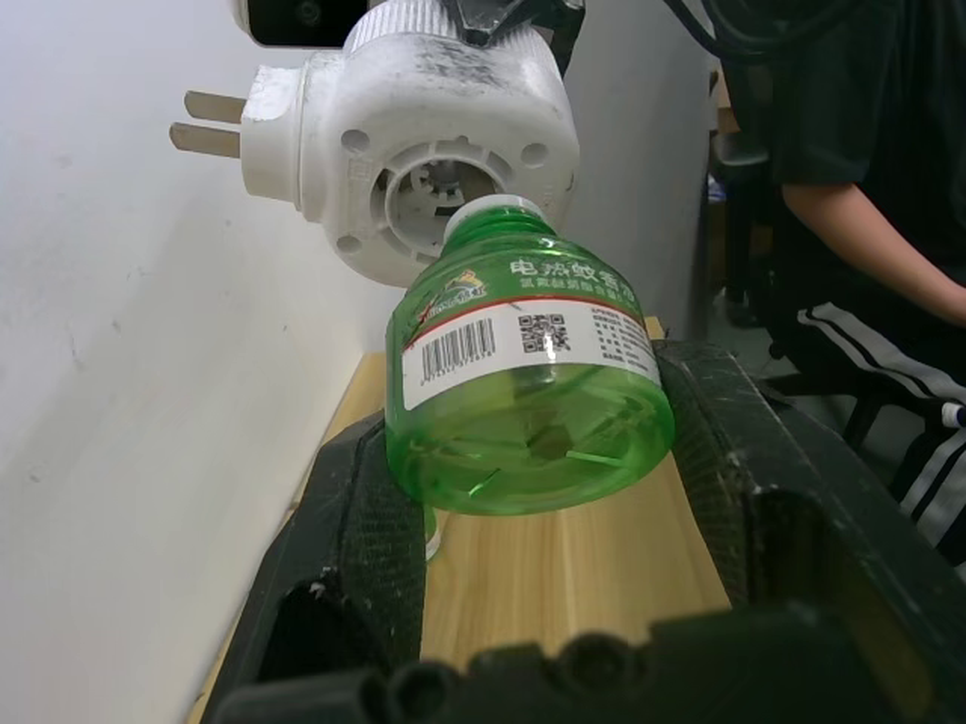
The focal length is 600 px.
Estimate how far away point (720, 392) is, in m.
0.075
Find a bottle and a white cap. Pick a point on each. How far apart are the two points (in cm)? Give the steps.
Bottle: at (529, 406), depth ≈ 7.5 cm
White cap: at (498, 199), depth ≈ 10.6 cm
Gap in the image plane ≈ 3.5 cm
Depth gap = 10.6 - 7.5 = 3.1 cm
Distance = sqrt(gap in the image plane^2 + depth gap^2) = sqrt(3.5^2 + 3.1^2) = 4.7 cm
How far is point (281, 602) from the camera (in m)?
0.062
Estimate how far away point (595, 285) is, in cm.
8.5
